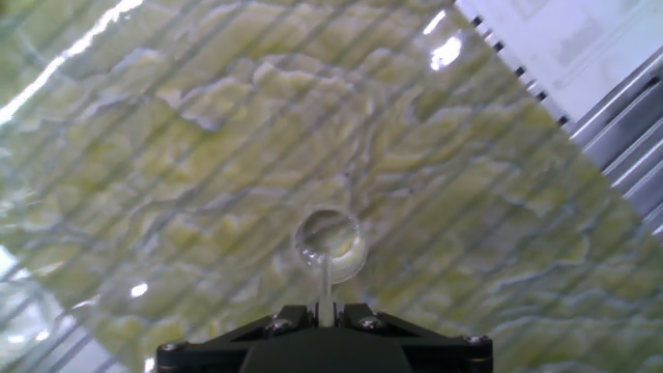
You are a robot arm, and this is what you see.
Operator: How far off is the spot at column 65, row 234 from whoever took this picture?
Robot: 0.560 m
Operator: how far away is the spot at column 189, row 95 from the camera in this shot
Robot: 0.551 m
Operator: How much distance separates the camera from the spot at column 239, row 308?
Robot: 0.571 m
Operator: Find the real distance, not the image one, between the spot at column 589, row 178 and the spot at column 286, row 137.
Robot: 0.370 m
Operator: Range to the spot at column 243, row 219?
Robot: 0.563 m
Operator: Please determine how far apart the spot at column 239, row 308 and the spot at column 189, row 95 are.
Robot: 0.262 m
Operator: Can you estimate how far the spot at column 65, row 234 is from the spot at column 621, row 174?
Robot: 0.672 m
